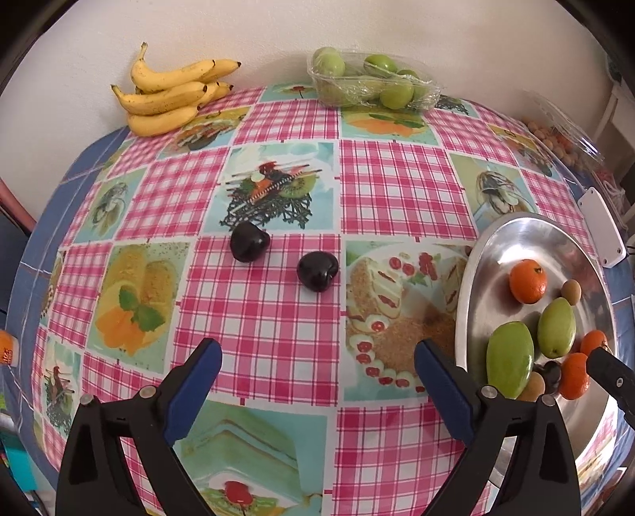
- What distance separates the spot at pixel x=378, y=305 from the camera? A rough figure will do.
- Around 16 centimetres
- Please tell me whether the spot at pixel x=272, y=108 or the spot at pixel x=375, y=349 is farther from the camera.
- The spot at pixel x=272, y=108
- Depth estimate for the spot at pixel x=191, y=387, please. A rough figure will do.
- Around 8 centimetres
